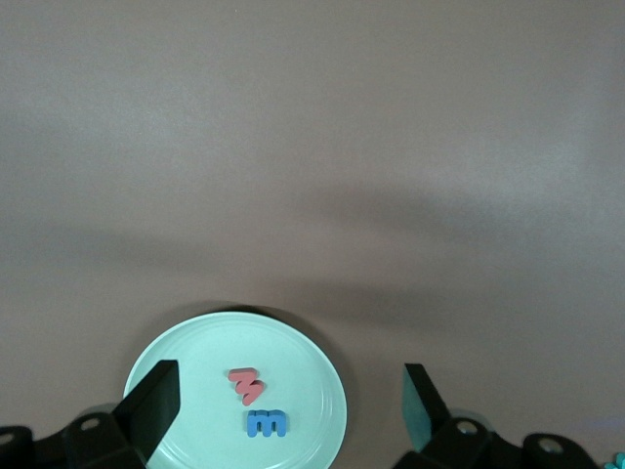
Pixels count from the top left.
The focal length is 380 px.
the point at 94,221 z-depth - 32.7 centimeters
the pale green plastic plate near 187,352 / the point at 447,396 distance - 25.5 centimeters
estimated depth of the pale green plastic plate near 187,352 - 34.5 centimeters
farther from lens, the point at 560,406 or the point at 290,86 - the point at 560,406
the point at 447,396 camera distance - 37.3 centimeters
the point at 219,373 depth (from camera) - 35.2 centimeters
